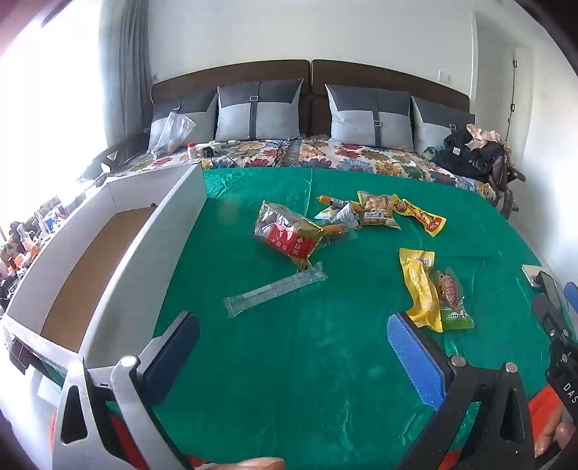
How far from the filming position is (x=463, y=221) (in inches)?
17.54

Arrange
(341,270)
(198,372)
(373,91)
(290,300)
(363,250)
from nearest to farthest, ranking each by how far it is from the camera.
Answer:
(198,372) → (290,300) → (341,270) → (363,250) → (373,91)

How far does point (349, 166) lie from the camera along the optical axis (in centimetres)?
90.6

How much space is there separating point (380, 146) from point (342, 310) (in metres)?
1.229

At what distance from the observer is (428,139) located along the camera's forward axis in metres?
1.121

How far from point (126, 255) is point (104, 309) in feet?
0.255

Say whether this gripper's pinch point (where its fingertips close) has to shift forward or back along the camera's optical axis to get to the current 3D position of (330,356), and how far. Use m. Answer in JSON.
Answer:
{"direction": "forward", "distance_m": 0.099}

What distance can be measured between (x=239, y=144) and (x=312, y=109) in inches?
21.42

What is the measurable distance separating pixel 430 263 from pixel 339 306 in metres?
0.174

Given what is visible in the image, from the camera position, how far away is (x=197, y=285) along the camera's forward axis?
0.309 meters

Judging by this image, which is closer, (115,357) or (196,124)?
(115,357)

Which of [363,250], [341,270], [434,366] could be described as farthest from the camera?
[363,250]

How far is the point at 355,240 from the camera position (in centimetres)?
38.8

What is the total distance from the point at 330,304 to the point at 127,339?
255 mm

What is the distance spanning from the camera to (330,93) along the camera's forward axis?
3.701 feet

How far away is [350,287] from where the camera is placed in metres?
0.307

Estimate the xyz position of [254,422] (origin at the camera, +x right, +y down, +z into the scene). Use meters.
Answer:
(-0.037, 0.173, 0.170)

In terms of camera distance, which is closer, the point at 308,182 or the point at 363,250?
the point at 363,250

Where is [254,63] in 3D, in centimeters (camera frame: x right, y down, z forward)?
(-25.0, -124.6, 109.5)

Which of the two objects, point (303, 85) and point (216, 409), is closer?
point (216, 409)

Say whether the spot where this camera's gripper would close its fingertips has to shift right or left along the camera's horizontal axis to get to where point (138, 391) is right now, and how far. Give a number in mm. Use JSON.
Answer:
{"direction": "left", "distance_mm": 51}

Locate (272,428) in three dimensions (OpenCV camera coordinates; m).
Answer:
(-0.020, 0.177, 0.166)

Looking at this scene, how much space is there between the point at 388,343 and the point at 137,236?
34.5 centimetres

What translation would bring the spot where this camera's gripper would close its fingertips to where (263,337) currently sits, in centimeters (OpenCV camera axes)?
(-3.4, 7.1, 11.8)

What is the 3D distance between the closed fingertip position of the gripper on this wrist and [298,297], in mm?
168

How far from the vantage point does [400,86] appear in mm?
1071

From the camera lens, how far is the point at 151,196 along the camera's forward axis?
46.9cm
